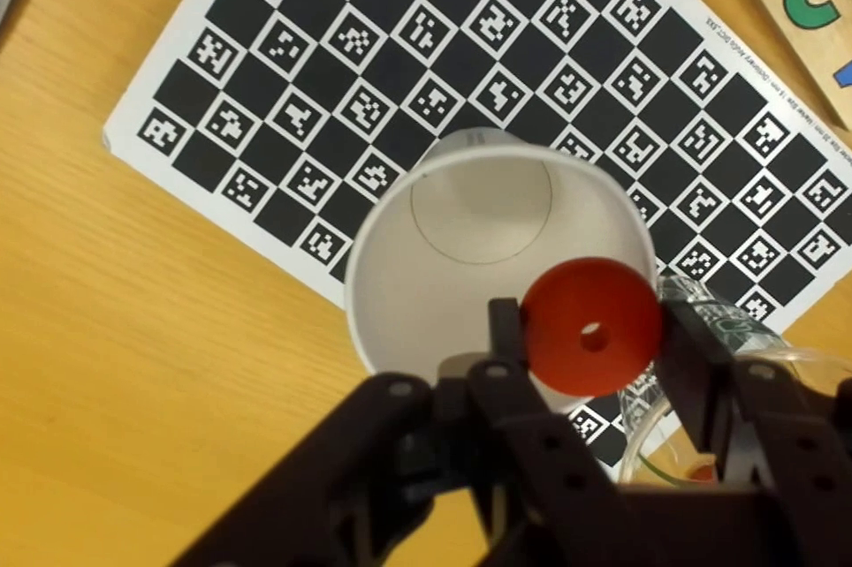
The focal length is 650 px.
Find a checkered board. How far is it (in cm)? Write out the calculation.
Location: (354, 42)
Opposite edges: (123, 97), (834, 137)
Apparent size = √((834 − 123)² + (137 − 97)²) = 712 px
Actual size ≈ 29.9 cm
Depth = focal length × actual size ÷ apparent size = 650 × 29.9 ÷ 712 = 27.3 cm
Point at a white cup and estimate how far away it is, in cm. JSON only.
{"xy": [504, 207], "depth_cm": 27.9}
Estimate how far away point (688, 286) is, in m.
0.300
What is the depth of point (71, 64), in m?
0.273
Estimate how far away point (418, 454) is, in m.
0.115
